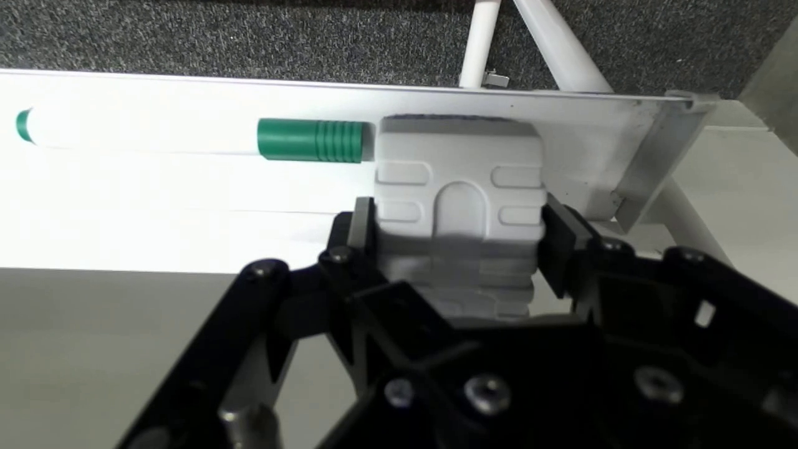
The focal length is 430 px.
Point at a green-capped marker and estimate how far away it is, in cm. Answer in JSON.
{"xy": [309, 140], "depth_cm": 17.4}
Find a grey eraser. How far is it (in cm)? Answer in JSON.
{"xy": [460, 187], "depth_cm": 15.6}
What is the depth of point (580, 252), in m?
0.135
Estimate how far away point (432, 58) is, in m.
0.851
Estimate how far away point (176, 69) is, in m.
0.866
